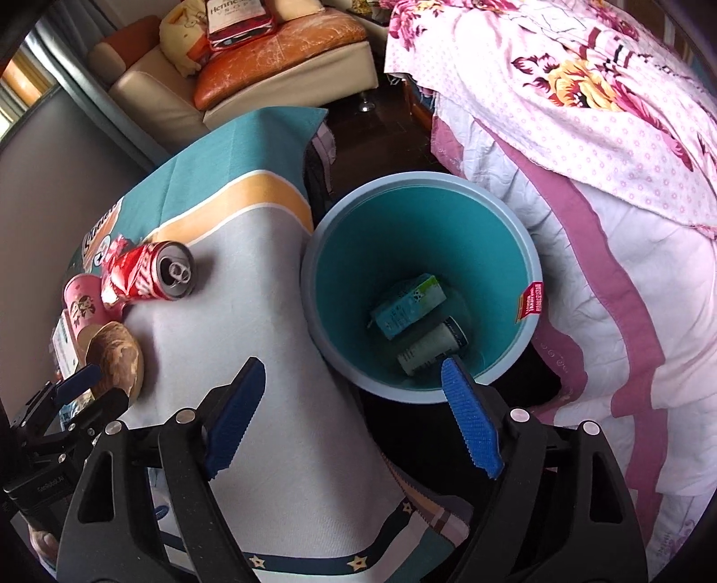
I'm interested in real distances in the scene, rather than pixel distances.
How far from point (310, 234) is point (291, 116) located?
0.716ft

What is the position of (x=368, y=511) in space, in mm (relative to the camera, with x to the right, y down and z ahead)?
(11, 173, 162)

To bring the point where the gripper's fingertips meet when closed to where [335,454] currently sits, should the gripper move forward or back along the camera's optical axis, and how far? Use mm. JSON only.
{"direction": "forward", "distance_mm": 42}

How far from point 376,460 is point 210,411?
19.5cm

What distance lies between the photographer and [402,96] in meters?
0.985

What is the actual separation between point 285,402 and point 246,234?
149 millimetres

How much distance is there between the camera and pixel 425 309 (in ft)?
1.478

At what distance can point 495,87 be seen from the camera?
8.60 inches

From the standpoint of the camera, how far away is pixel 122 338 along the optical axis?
229 millimetres

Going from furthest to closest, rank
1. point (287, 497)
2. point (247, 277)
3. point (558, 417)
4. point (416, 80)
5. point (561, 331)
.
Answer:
1. point (416, 80)
2. point (561, 331)
3. point (558, 417)
4. point (247, 277)
5. point (287, 497)

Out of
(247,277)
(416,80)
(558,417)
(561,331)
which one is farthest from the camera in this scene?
(416,80)

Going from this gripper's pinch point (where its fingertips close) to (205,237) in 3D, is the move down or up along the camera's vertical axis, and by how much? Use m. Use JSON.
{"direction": "up", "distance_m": 0.089}

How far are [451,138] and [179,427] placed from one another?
56.3 cm

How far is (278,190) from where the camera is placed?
0.268 meters

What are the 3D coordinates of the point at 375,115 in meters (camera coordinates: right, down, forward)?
(0.089, -0.726, 0.986)

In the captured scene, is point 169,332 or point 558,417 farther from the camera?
point 558,417

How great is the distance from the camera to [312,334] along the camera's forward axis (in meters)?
0.240

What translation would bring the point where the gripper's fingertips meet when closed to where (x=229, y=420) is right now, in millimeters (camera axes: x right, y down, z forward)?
(-40, 5, -56)

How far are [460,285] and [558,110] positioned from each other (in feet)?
1.058

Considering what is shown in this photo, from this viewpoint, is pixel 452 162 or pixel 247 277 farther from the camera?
pixel 452 162

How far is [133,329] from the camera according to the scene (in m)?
0.242

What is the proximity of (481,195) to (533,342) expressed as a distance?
12.07 inches

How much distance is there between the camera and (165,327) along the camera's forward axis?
0.228 metres

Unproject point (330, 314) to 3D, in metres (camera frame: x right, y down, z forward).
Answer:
(-0.025, 0.027, 0.295)

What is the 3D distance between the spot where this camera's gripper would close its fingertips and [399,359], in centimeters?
30.4

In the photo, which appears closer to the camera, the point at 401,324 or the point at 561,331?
the point at 561,331

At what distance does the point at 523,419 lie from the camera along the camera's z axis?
0.065 m
